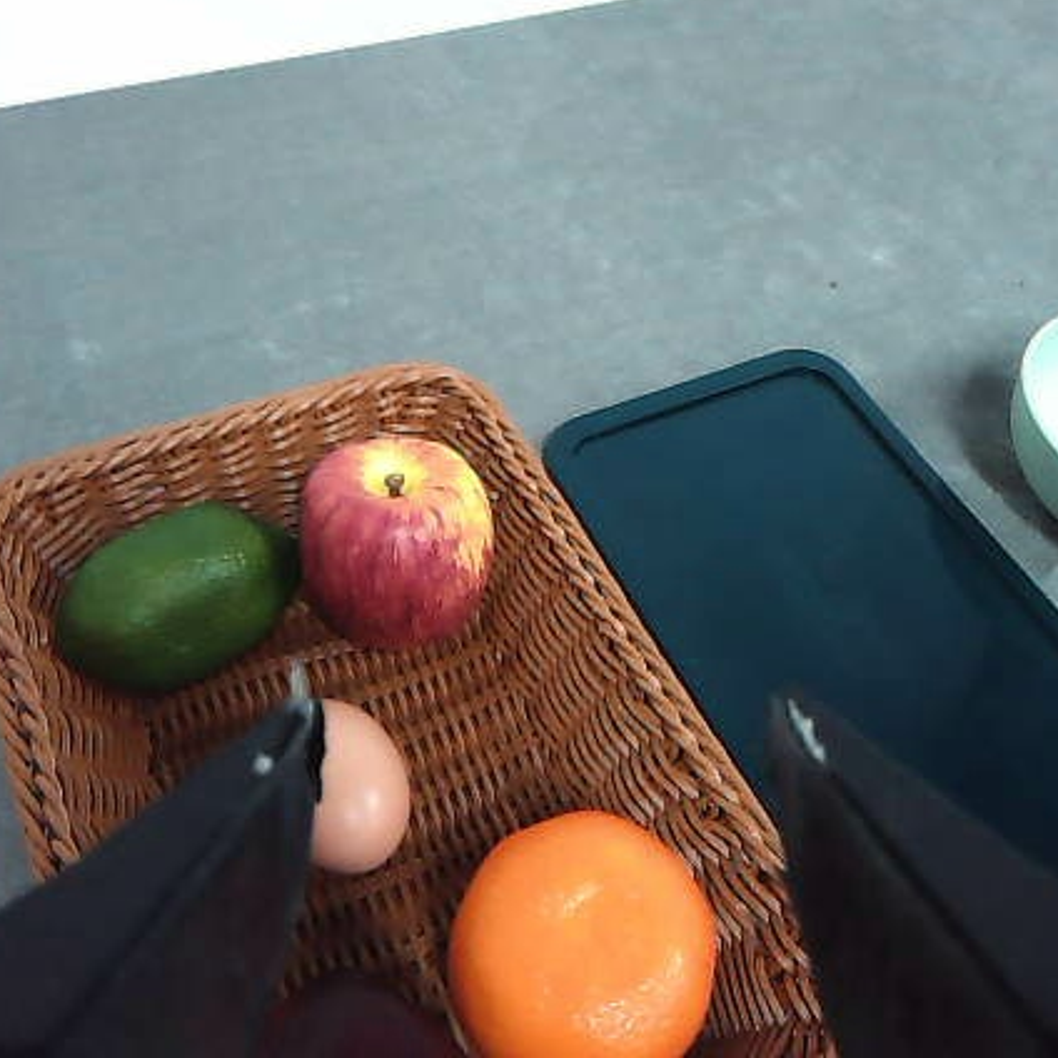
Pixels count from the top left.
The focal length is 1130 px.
- farther of the orange and the apple: the apple
- object width the apple: 2.7 in
- the avocado span across: 2.3 in
- the basket z-depth: 17.7 in
